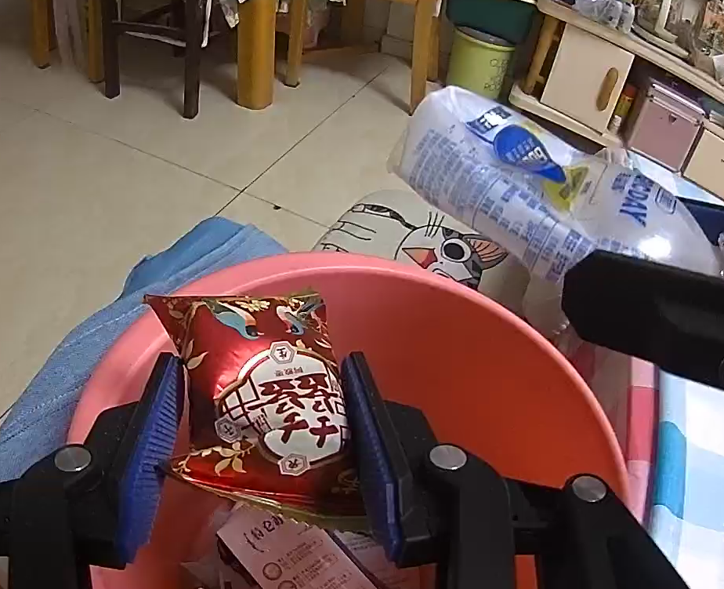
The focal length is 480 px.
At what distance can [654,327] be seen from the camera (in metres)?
0.08

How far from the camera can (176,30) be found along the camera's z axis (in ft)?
3.57

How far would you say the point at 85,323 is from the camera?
0.21m

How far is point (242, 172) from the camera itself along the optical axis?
109.1 cm

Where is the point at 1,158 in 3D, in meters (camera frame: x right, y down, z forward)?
(-0.949, -0.352, 0.985)

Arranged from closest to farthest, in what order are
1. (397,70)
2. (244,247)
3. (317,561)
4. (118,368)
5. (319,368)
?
(319,368)
(118,368)
(317,561)
(244,247)
(397,70)

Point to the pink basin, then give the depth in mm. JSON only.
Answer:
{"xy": [539, 354], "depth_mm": 213}

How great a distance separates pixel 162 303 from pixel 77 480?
0.185 ft

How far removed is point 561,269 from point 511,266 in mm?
529

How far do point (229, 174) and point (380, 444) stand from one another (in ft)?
3.55

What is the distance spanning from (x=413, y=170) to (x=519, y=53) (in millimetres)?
1590

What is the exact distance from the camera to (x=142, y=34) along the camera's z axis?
3.710 feet

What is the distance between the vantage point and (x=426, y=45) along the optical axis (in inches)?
48.88

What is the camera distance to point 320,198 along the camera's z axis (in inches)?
42.29

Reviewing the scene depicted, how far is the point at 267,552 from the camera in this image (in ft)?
0.81

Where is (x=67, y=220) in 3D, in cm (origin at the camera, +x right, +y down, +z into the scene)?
(-62.5, -15.0, 88.5)

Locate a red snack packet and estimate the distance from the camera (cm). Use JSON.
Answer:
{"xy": [265, 401], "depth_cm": 9.9}

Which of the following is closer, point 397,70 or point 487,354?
point 487,354

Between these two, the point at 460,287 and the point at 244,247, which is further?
the point at 244,247
